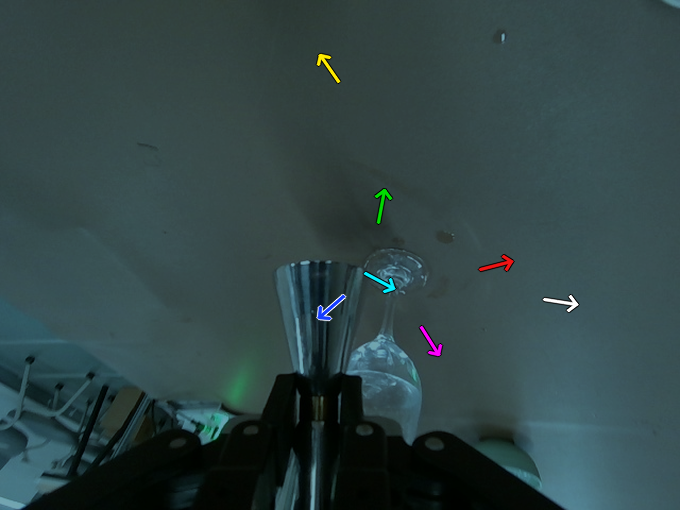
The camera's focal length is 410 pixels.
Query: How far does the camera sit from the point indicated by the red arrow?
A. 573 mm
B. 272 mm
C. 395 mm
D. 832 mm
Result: C
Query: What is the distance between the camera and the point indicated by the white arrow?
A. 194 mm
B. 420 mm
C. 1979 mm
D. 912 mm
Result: B
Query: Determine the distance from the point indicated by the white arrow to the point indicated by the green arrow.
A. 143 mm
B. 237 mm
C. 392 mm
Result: B
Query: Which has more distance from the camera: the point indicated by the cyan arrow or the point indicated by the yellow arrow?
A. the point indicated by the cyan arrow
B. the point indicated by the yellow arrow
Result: A
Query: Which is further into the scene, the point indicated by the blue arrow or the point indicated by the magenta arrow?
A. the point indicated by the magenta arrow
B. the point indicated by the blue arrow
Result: A
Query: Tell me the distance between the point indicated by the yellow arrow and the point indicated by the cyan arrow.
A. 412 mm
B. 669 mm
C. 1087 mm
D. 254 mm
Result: D
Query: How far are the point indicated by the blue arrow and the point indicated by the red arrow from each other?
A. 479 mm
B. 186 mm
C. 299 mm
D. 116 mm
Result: C
